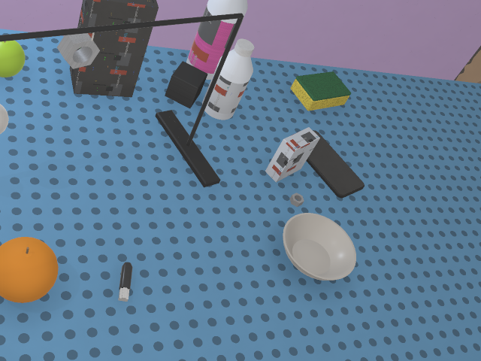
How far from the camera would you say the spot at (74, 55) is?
Roughly 73.0 centimetres from the viewpoint.
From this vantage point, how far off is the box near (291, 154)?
The depth is 98.3 centimetres.
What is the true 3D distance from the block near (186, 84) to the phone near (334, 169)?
Roughly 29.8 centimetres.
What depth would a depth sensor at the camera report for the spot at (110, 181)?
That's 91.2 centimetres.
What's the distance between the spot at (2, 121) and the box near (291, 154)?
My estimate is 44.9 centimetres.
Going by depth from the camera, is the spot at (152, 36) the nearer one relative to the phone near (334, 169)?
no
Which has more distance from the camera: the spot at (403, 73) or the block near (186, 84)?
The spot at (403, 73).
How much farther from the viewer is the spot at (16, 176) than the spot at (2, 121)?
Roughly 15.3 centimetres farther from the camera.
